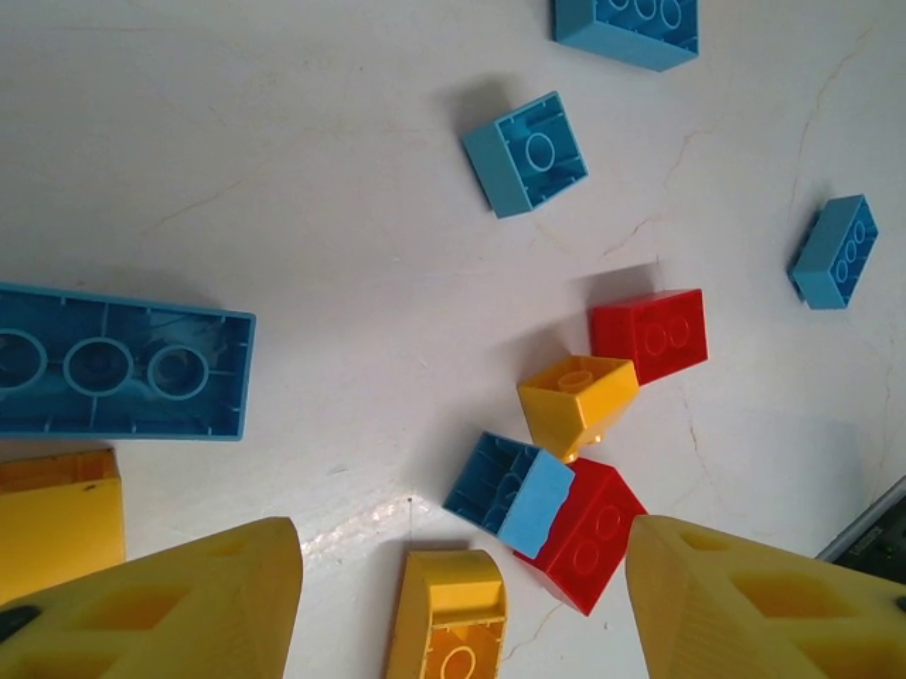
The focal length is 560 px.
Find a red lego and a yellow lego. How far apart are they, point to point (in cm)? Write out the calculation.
Red lego: at (583, 550), depth ≈ 20.7 cm
Yellow lego: at (450, 614), depth ≈ 17.6 cm
Difference in the image plane ≈ 5.0 cm
Depth difference = 20.7 - 17.6 = 3.1 cm
Distance = √(difference in the image plane² + depth difference²) = √(5.0² + 3.1²) = 5.9 cm
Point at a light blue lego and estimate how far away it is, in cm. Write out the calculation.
Pixel: (828, 268)
Edge pixels: (810, 305), (864, 197)
Size in the image = √((864 - 810)² + (305 - 197)²) = 121 px
Real size ≈ 7.1 cm
Distance from the camera = focal length × real size / size in the image = 560 × 7.1 / 121 = 32.9 cm
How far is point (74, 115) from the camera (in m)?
0.135
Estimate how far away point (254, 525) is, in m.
0.088
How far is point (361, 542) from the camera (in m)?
0.181
